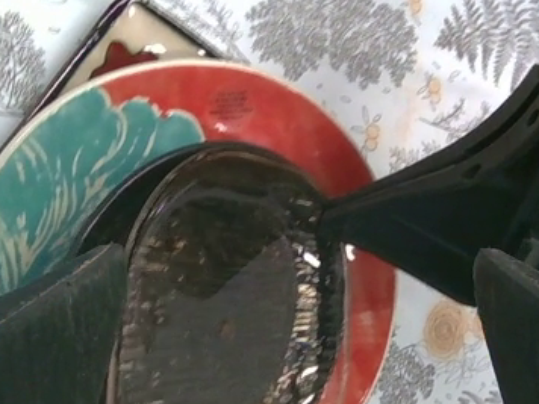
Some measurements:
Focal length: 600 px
With respect to the gripper tips, the lateral displacement of the plate located at (x=150, y=109) is 0.067 meters to the left.
The forward distance from the fingertips along the tool axis to the plate located at (x=150, y=109) is 0.112 meters.
